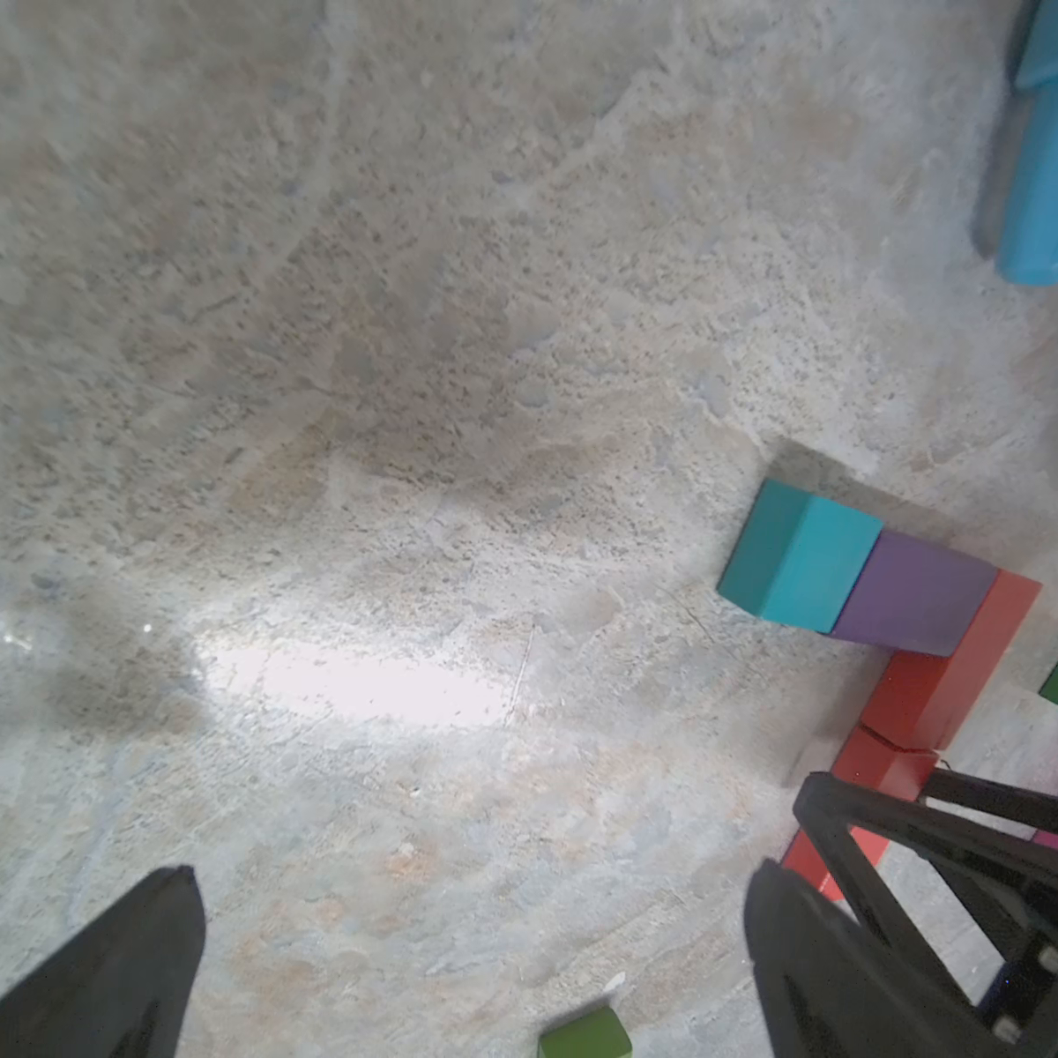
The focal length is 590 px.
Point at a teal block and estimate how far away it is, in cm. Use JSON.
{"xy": [808, 541], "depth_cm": 13.7}
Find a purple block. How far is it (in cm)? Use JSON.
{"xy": [919, 589], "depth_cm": 16.0}
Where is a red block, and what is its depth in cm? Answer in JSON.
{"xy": [925, 696], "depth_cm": 18.6}
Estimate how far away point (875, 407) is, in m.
0.150
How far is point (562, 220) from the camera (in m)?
0.105
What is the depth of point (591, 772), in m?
0.160
